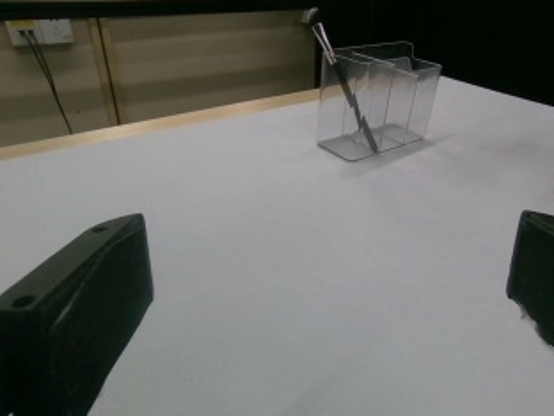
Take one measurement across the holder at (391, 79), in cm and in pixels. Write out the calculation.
True size ≈ 11.9 cm
Edges: (379, 45), (379, 152)
Apparent size = 152 - 45 = 107 px
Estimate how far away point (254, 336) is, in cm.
21.1
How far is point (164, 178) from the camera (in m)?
0.355
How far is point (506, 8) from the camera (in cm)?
92.4
